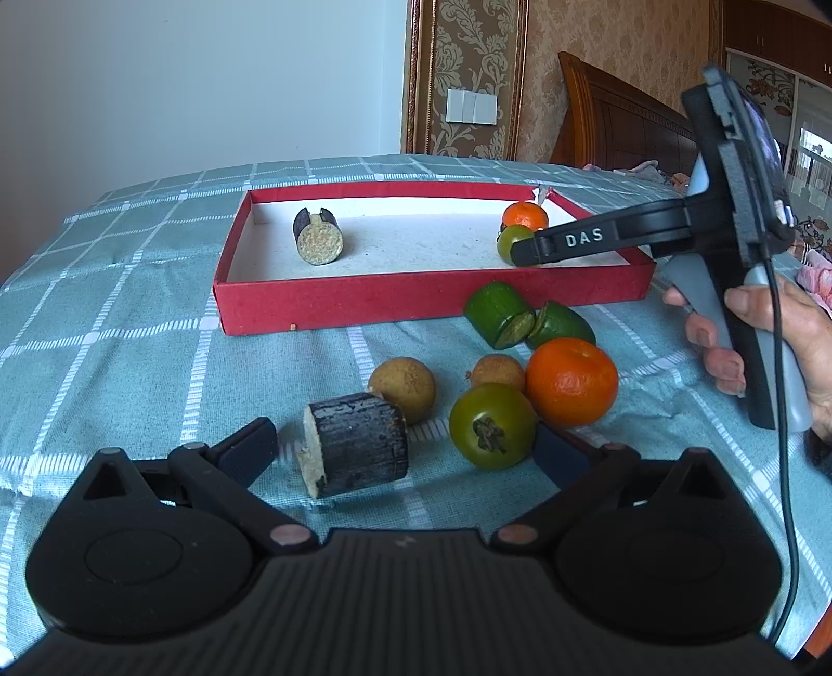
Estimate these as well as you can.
which direction does the orange at 570,376 have to move sideways to be centered in the pic?
left
Based on the image, is the green tomato at 492,418 more than 2 cm across? (Y/N)
Y.
where is the green tomato at 492,418 relative to the orange at 570,376 in camera left/right, up/down, forward/back terms? I need it in cm. Round it. Count right and down and forward as positive.
-4, 1, -2
